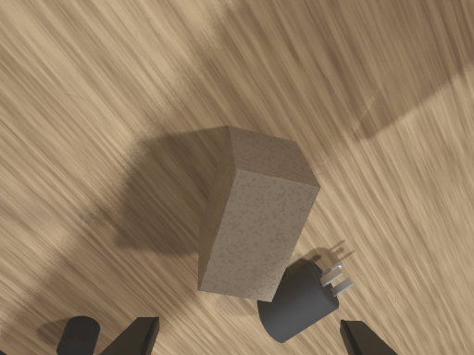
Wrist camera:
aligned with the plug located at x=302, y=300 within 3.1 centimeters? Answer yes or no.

no

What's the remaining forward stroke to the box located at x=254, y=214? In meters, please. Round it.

0.05

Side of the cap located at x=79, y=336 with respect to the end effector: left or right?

left

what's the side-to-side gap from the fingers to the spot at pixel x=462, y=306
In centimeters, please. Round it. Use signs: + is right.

17

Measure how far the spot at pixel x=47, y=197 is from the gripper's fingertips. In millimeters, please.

158

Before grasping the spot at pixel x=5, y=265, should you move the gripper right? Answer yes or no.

no

